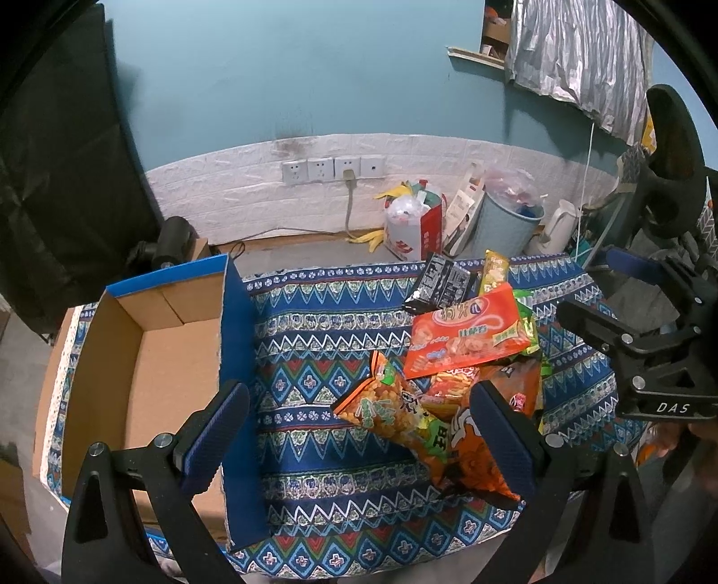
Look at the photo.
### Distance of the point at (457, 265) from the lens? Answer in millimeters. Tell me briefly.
Along the camera's viewing axis, the point at (457, 265) is 395 mm out.

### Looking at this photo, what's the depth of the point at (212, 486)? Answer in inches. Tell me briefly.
The distance between the lens and the point at (212, 486) is 8.9 in.

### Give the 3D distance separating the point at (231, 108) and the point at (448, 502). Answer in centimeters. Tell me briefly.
Straight-line distance, the point at (231, 108) to the point at (448, 502): 97.6 cm.

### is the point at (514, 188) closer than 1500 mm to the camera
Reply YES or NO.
YES

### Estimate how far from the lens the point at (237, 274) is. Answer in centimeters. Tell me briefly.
The camera sees the point at (237, 274) at a depth of 30.8 cm.

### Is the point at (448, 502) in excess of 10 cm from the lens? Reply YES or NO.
YES

